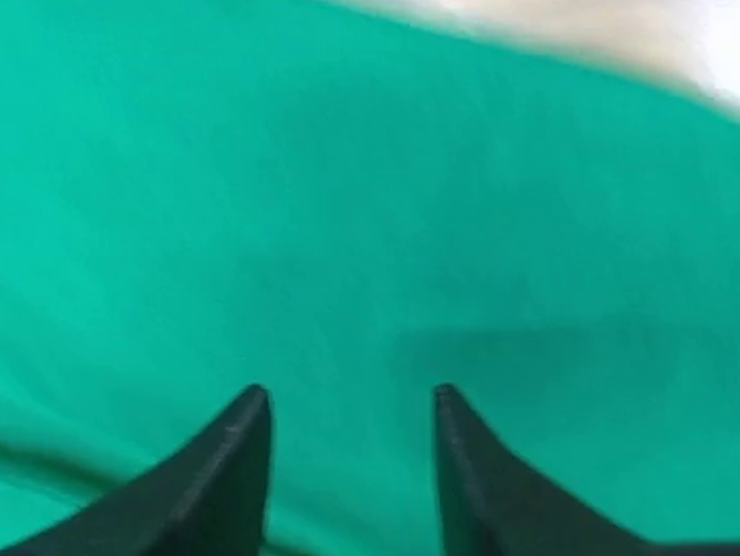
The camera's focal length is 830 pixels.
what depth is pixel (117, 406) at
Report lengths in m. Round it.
Close to 0.22 m.
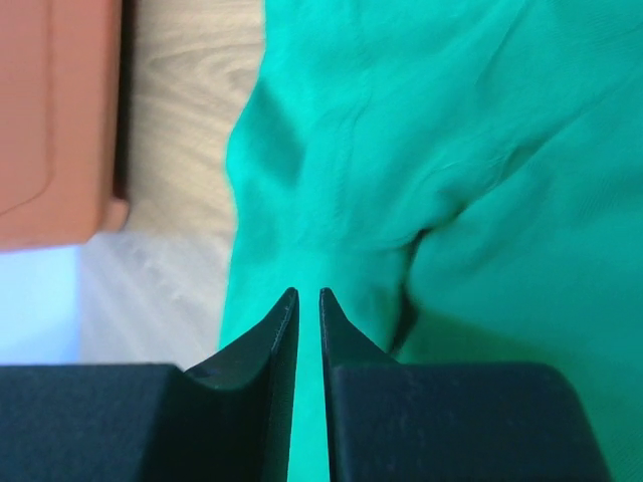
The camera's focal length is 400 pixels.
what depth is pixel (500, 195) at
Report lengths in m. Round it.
Close to 0.12 m.
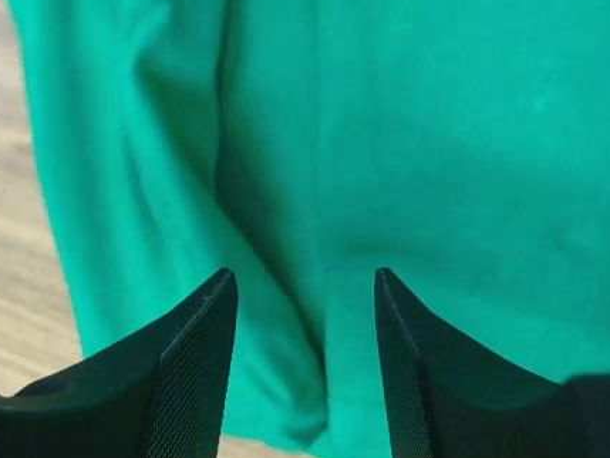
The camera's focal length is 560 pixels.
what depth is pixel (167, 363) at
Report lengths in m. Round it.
Close to 0.09 m.
